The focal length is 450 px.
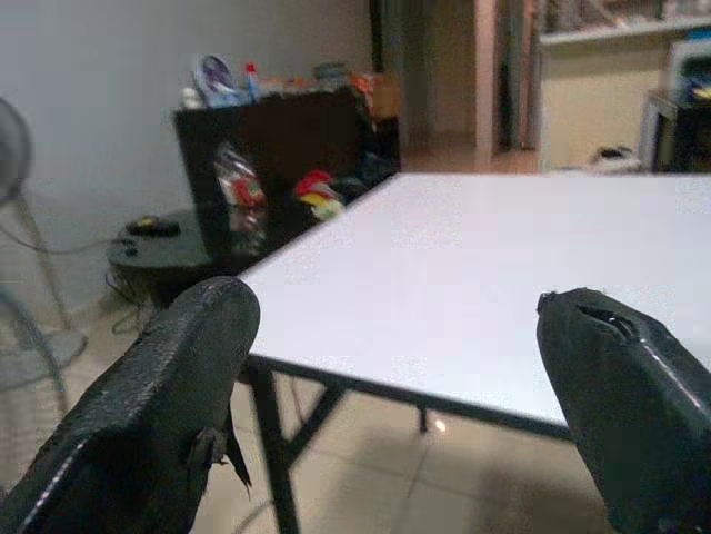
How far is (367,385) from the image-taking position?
1.228ft

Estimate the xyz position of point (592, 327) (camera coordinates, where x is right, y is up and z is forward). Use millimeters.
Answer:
(41, -11, 80)

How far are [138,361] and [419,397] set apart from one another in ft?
1.036

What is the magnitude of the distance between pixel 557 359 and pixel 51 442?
8.6cm

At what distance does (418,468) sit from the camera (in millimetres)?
1034

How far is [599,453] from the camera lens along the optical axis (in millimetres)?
77

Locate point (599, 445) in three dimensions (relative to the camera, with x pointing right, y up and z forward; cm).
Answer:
(4.1, -3.0, 7.7)

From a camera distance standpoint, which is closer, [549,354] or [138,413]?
[138,413]

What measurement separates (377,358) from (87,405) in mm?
349

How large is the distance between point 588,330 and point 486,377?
11.74 inches

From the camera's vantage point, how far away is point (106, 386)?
61mm

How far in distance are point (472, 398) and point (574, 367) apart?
0.900 ft

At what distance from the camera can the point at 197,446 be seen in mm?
68

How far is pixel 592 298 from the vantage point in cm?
8.5

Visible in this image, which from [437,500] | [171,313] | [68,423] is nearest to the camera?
[68,423]

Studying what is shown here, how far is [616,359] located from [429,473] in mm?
1056

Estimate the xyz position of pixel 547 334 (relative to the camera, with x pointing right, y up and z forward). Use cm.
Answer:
(4.0, -1.4, 9.7)

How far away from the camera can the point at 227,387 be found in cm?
8.2

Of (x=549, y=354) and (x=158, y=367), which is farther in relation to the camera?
(x=549, y=354)

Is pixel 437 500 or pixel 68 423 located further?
pixel 437 500

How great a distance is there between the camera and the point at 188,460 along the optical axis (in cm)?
6.6

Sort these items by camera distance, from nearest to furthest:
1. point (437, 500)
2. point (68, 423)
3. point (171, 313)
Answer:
point (68, 423)
point (171, 313)
point (437, 500)

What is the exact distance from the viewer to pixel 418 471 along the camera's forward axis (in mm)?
1028
